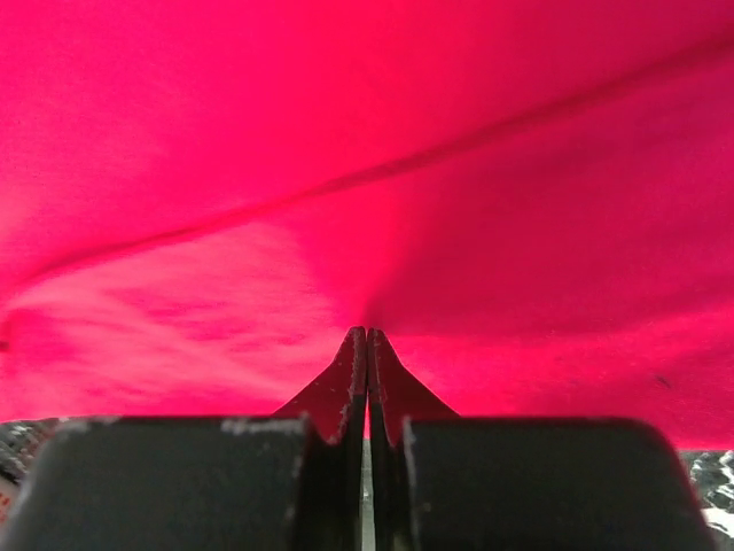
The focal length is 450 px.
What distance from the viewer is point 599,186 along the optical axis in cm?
10.3

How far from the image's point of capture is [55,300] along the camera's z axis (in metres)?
0.200

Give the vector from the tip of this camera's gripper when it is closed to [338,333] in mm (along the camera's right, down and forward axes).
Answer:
(-10, 0, 14)

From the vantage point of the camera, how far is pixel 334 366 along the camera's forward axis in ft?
0.358

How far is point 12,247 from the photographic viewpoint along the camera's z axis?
185 millimetres

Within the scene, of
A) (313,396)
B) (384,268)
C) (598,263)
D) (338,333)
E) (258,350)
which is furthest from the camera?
(258,350)

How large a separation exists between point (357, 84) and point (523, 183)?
0.152 feet

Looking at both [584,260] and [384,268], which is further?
[384,268]

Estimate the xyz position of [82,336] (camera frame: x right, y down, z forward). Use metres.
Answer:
(-0.142, 0.028, 0.218)

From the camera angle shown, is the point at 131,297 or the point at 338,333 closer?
the point at 338,333

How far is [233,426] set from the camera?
34 millimetres

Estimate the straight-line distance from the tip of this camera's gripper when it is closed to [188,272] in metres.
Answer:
0.072

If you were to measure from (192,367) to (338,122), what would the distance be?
0.481 ft

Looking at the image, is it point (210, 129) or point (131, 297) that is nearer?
point (210, 129)

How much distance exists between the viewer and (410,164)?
11.4cm

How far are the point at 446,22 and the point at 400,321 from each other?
8.9 cm

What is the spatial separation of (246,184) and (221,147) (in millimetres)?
12

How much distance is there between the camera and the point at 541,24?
87 millimetres

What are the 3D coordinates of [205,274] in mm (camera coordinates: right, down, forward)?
(-61, -2, 164)

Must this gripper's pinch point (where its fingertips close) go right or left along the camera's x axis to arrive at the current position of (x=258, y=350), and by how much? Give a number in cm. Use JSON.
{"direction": "left", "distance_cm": 4.5}

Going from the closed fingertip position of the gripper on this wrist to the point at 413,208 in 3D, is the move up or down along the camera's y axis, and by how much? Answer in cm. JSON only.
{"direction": "up", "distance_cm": 3.9}

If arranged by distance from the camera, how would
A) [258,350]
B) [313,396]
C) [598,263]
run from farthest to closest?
1. [258,350]
2. [598,263]
3. [313,396]

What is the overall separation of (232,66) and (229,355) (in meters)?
0.120

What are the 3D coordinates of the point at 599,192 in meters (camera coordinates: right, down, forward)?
(0.053, -0.020, 0.104)

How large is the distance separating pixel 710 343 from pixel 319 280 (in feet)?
0.372

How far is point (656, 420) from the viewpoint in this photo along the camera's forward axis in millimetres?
142

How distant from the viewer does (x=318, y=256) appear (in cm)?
14.3
